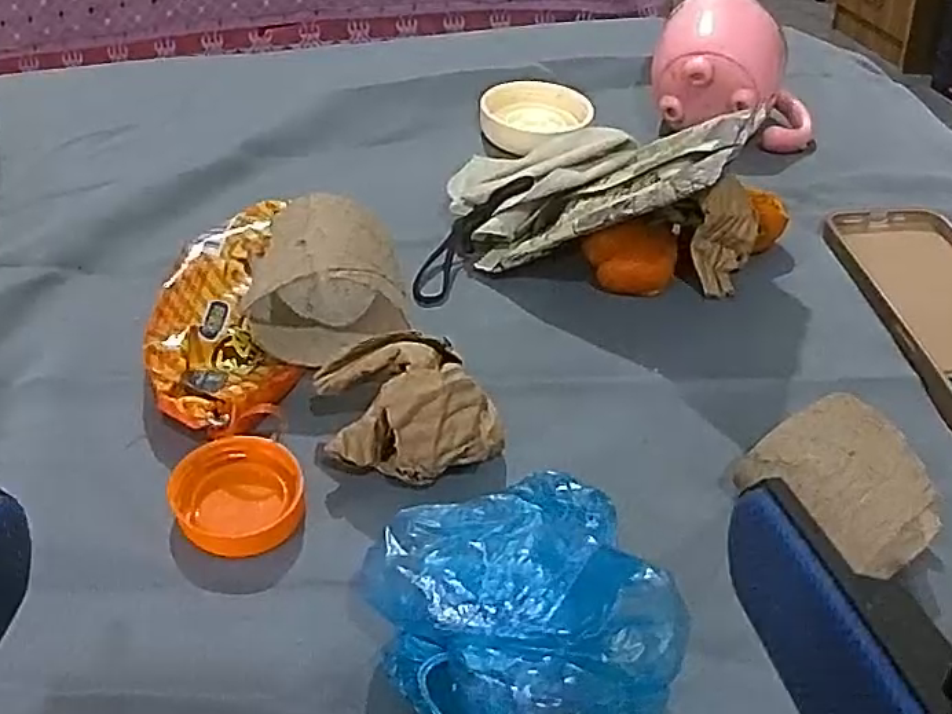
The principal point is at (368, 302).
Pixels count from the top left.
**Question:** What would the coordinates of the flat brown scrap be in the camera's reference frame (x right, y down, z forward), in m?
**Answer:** (0.137, 0.064, 0.211)

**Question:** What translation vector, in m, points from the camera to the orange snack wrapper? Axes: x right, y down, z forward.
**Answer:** (-0.058, 0.030, 0.300)

